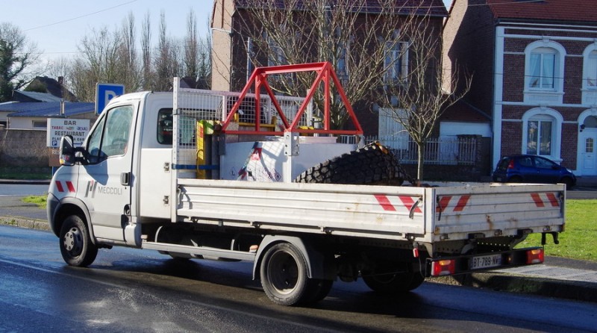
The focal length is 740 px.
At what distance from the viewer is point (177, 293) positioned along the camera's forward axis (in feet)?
28.9

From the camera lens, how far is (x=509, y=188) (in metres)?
7.25

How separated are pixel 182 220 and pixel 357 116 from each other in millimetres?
25465

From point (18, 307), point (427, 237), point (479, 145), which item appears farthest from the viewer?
point (479, 145)

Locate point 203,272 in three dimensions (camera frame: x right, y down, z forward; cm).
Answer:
(-135, 151, 1048)

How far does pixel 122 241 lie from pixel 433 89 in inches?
867

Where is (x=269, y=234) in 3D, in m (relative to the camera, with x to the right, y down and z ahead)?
(-0.32, 0.74, 8.08)

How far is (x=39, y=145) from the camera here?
38.7m

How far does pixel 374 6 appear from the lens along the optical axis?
22703 mm

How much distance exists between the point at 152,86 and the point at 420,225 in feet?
173

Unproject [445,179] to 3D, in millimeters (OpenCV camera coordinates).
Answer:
(6548, 583, 33031)

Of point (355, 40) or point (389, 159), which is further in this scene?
point (355, 40)

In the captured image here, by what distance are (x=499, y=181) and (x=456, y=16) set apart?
11.2m

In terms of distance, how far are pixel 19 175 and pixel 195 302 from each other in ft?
103

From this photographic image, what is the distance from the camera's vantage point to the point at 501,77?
111 ft

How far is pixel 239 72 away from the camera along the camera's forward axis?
24.9m

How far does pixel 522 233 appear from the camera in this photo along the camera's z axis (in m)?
7.49

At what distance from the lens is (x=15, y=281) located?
30.1 ft

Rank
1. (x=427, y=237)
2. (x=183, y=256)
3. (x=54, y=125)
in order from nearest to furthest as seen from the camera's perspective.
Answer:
(x=427, y=237), (x=183, y=256), (x=54, y=125)

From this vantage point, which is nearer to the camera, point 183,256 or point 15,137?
point 183,256

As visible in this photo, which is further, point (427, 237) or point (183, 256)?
point (183, 256)

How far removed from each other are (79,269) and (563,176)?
2466cm

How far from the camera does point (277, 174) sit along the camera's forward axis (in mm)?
8562
